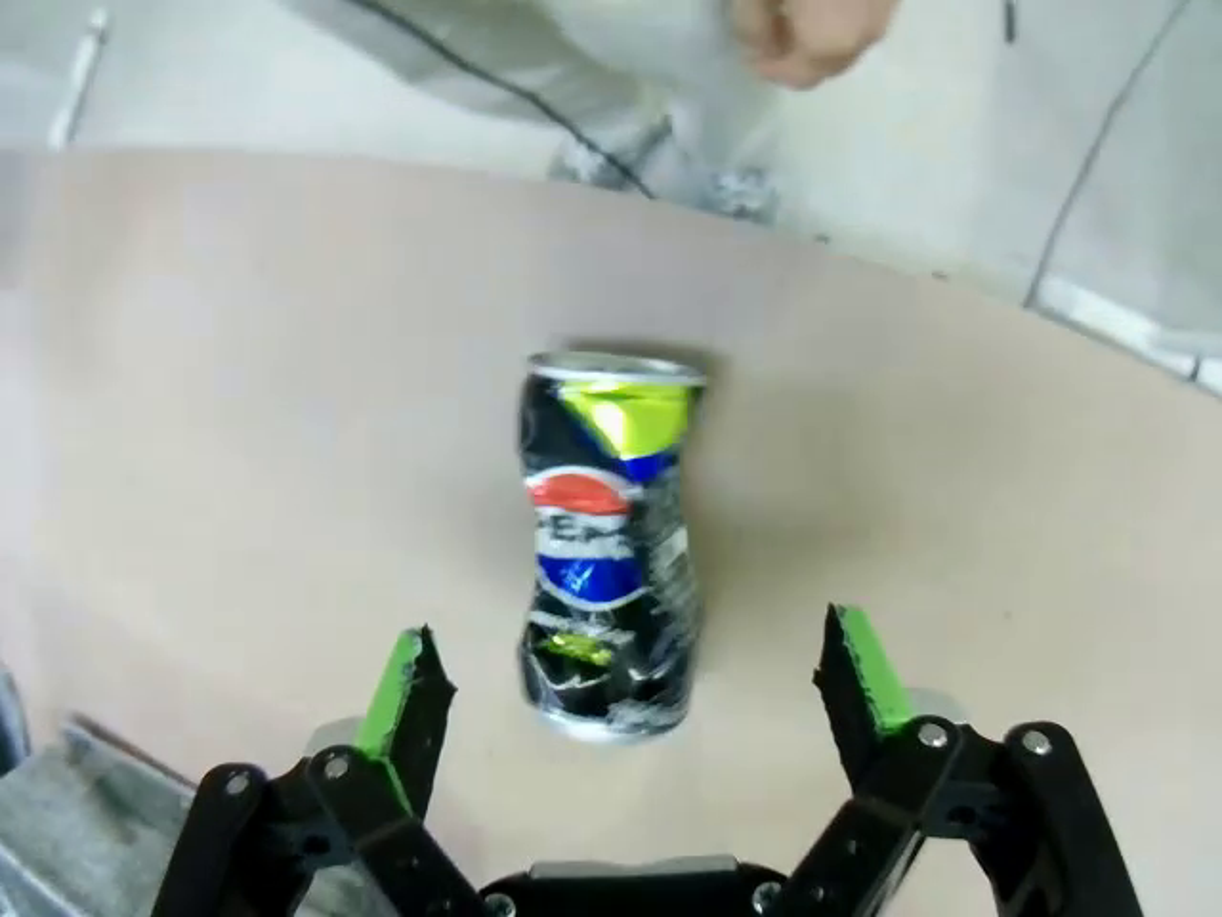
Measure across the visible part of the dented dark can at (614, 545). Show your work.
Actual span ≈ 4.4 cm
Opposite edges: (535, 544), (689, 547)
Span in the image = √((689 − 535)² + (547 − 544)²) = 154 px
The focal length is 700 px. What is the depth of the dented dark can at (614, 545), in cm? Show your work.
Depth = focal length × actual span / span in the image = 700 × 4.4 / 154 = 20.0 cm
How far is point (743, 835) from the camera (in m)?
0.240
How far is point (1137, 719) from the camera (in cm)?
20.2
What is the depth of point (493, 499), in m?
0.233
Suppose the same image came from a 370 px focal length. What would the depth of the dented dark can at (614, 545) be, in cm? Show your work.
Depth = focal length × actual span / span in the image = 370 × 4.4 / 154 = 10.6 cm
